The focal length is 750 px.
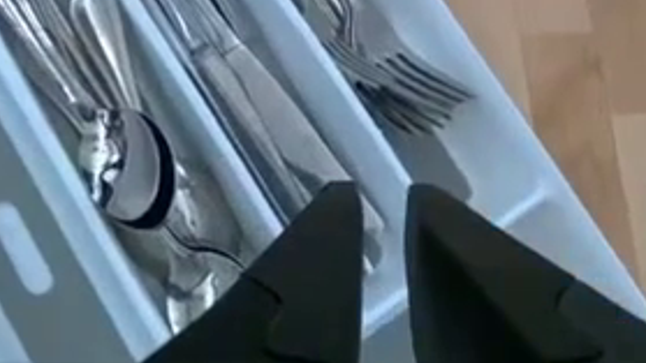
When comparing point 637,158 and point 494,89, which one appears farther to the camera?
point 637,158

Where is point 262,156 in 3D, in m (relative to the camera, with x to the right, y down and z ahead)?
(-0.028, -0.012, 0.346)

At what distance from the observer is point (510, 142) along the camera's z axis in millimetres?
347

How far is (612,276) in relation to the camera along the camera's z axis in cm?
34.5

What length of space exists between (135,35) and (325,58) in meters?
0.09

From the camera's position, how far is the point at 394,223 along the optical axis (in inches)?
13.46

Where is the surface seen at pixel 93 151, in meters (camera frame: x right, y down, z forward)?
(-0.096, -0.013, 0.316)

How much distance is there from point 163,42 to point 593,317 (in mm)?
285

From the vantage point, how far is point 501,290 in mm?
74

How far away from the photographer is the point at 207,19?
1.148 ft

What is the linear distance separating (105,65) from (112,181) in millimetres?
52

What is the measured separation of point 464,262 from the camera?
0.266ft

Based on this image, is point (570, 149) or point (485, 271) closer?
point (485, 271)

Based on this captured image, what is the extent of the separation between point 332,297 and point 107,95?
0.27 meters

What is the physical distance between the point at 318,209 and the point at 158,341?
0.788ft

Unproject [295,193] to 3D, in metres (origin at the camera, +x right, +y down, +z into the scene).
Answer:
(-0.013, 0.005, 0.348)

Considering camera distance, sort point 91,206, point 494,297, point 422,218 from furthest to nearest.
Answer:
1. point 91,206
2. point 422,218
3. point 494,297

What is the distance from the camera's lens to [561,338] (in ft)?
0.21

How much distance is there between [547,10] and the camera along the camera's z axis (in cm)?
41.9

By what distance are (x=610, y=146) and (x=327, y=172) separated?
0.542ft

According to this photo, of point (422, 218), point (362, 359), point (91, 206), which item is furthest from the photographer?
point (362, 359)

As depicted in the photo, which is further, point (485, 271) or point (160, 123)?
point (160, 123)

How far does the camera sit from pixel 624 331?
0.07 meters
